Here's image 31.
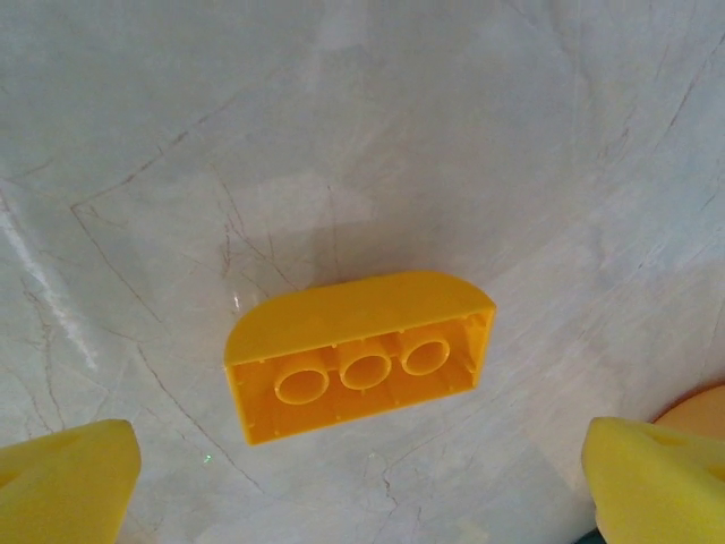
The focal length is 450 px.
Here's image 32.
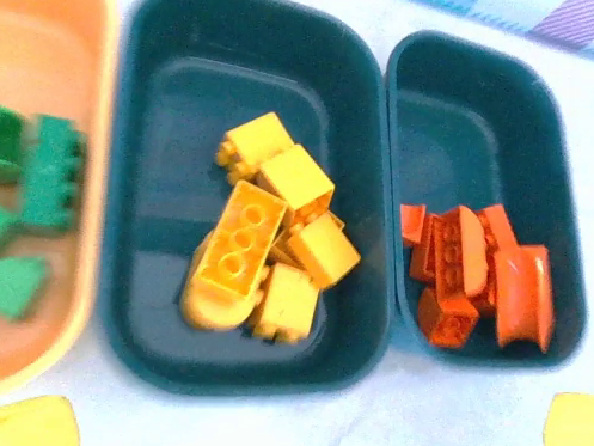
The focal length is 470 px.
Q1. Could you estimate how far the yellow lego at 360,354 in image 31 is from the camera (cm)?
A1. 10.5 centimetres

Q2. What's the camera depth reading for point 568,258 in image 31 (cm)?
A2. 13.9 centimetres

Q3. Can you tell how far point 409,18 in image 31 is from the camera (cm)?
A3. 8.5 centimetres

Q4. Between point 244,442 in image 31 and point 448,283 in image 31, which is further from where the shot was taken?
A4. point 244,442 in image 31

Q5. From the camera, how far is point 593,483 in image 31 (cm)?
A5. 9.0 centimetres

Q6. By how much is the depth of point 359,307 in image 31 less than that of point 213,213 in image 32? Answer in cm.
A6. 21.0 centimetres

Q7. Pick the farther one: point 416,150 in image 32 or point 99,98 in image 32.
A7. point 416,150 in image 32

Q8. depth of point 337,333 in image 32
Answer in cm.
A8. 31.2 centimetres

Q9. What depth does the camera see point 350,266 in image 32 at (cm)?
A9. 29.4 centimetres

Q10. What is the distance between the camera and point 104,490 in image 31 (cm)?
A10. 8.2 centimetres

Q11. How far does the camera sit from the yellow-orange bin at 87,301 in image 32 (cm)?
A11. 21.7 centimetres

